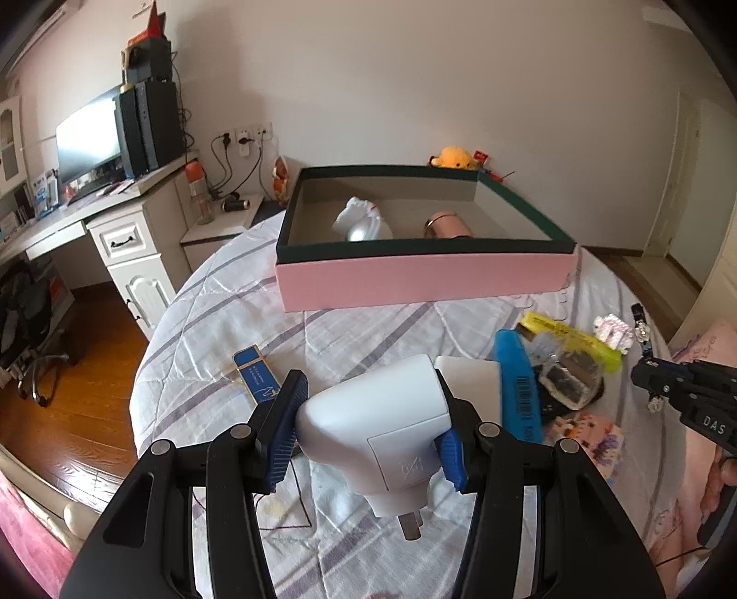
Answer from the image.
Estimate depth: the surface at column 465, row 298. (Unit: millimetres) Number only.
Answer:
240
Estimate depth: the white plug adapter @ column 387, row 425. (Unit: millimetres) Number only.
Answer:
79
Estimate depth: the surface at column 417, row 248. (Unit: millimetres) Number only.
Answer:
204
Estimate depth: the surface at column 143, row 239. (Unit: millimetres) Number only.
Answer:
727
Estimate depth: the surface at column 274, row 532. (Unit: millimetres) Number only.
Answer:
102
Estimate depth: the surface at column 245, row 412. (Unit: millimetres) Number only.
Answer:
154
